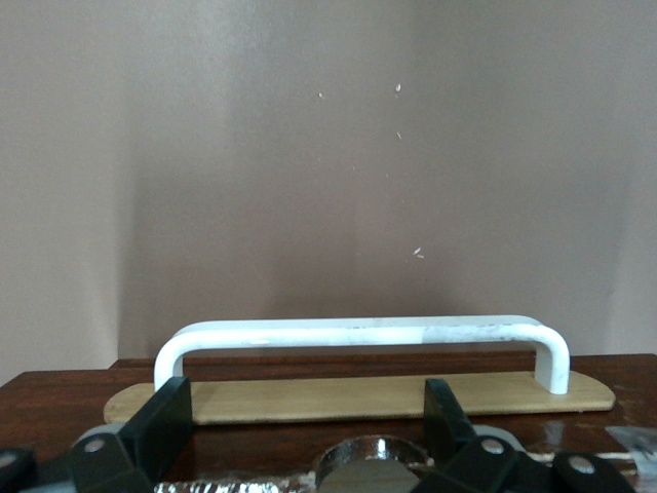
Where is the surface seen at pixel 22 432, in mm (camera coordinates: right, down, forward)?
(-132, 77, 168)

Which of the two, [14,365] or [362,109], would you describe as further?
[14,365]

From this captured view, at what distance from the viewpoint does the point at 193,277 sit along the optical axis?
0.301m

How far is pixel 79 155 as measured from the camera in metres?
0.276

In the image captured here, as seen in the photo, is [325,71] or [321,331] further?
[325,71]

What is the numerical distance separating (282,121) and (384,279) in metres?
0.140

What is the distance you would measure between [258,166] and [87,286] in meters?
0.157

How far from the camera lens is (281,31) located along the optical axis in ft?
0.874

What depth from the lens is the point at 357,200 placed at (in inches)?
11.64

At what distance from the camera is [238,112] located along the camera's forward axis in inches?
10.88

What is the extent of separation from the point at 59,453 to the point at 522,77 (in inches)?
13.51

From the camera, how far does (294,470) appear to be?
5.51 inches

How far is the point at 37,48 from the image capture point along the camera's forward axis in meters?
0.260

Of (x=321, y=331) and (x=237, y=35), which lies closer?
(x=321, y=331)

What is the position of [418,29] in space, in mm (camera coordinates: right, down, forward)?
(60, -152, 272)

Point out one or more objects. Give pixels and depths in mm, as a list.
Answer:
- white bar handle [359,334]: 167 mm

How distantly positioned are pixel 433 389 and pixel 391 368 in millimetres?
76

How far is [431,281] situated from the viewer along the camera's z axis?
1.029 feet
